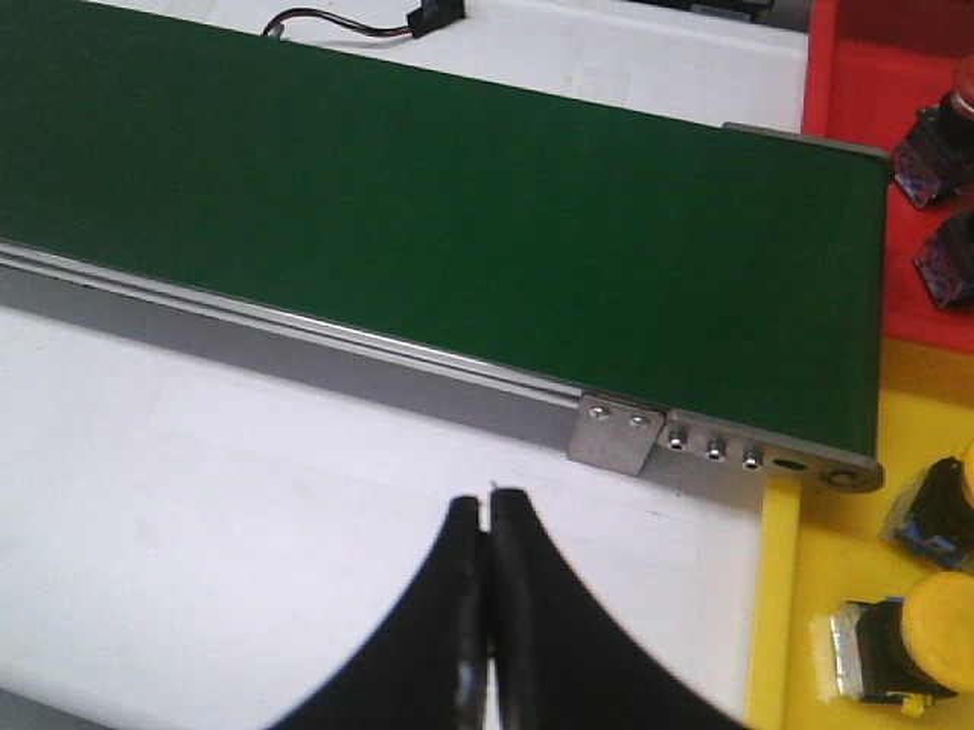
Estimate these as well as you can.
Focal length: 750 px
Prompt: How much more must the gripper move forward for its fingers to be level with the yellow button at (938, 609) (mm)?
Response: About 102 mm.

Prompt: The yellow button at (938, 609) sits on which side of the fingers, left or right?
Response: Right.

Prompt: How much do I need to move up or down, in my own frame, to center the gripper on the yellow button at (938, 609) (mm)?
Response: 94 mm down.

